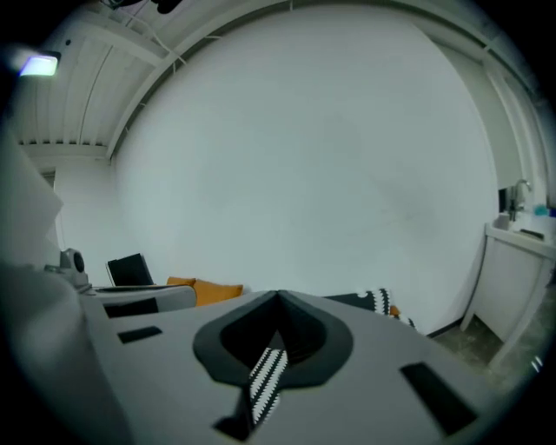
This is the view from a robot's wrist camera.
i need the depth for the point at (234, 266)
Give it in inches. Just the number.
25.8

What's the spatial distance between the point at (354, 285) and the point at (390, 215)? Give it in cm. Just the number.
33.1

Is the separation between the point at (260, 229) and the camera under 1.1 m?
Yes.

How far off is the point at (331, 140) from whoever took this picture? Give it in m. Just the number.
0.444

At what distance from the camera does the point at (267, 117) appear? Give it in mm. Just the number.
492

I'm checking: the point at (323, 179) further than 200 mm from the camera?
Yes.

